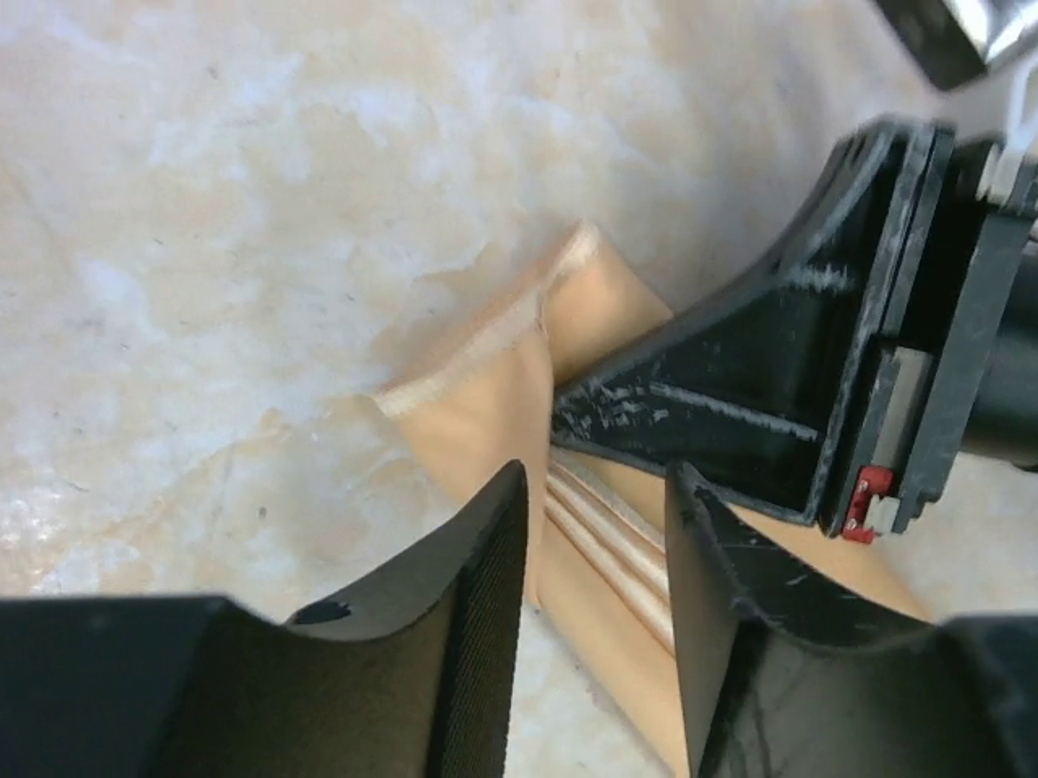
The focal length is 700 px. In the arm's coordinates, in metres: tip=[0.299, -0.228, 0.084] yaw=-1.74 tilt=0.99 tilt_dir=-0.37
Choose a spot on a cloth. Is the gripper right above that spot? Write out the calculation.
Cloth: pixel (467, 404)
Where the gripper would land: (528, 471)
Offset right in the image ~ -0.021 m
Offset up in the image ~ 0.019 m
Image right, in the arm's axes = (cos(yaw), sin(yaw)) = (cos(-1.74), sin(-1.74)) = (-0.168, -0.986)
Image up, in the arm's axes = (-sin(yaw), cos(yaw)) = (0.986, -0.168)
Move = offset right * image right + offset up * image up = -0.021 * (-0.168, -0.986) + 0.019 * (0.986, -0.168) = (0.022, 0.018) m
New position = tip + move = (0.299, -0.228) + (0.022, 0.018) = (0.321, -0.210) m
Distance to move = sqrt(0.022**2 + 0.018**2) = 0.028 m
Lined up (within 0.02 m)? 0.028 >= 0.02, so no
